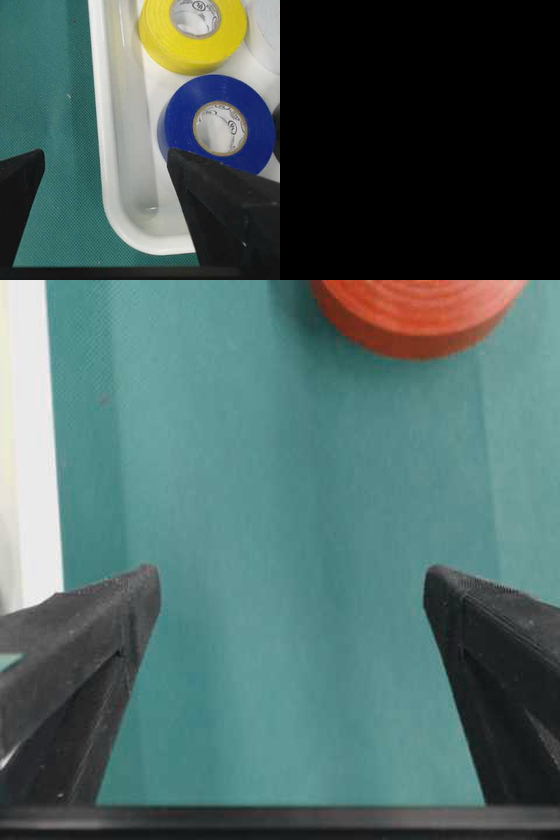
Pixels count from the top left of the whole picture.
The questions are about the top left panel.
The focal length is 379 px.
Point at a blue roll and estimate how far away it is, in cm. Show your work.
Location: (176, 123)
Opposite edges: (168, 102), (274, 135)
Size in the image = sqrt((274 - 168)**2 + (135 - 102)**2) = 111 px
Real size ~ 7.3 cm
Distance from the camera = focal length * real size / size in the image = 379 * 7.3 / 111 = 24.9 cm
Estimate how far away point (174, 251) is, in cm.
20.3
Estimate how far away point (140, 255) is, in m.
0.240
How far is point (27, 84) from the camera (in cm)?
26.0
